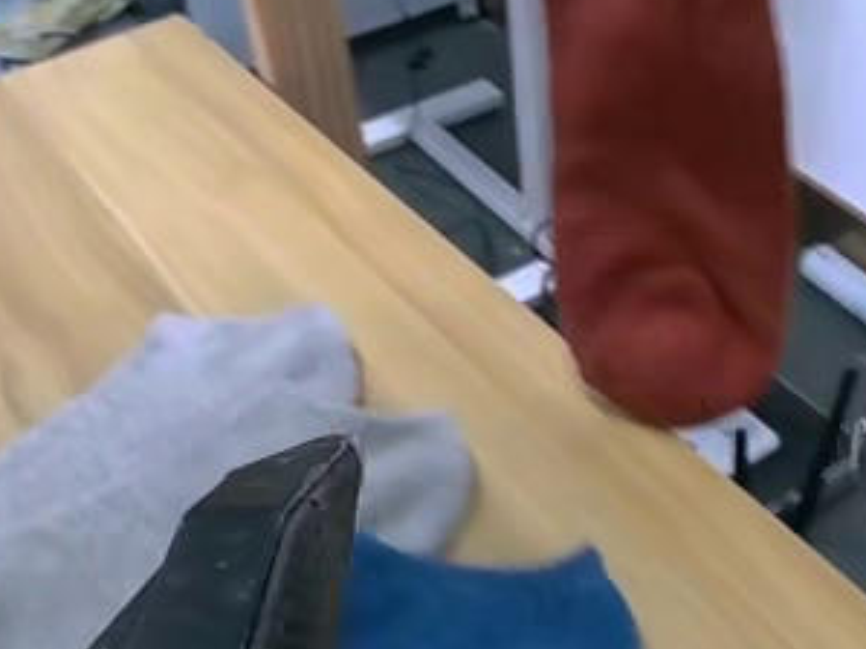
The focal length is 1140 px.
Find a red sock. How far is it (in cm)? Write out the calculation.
Location: (673, 181)
Edge pixels: (554, 124), (782, 112)
Apparent size = √((782 - 554)² + (124 - 112)²) = 228 px
Physical size ≈ 6.7 cm
Depth = focal length × physical size / apparent size = 1140 × 6.7 / 228 = 33.5 cm
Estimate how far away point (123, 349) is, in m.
0.428
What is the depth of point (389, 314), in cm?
42.8
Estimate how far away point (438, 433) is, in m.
0.363
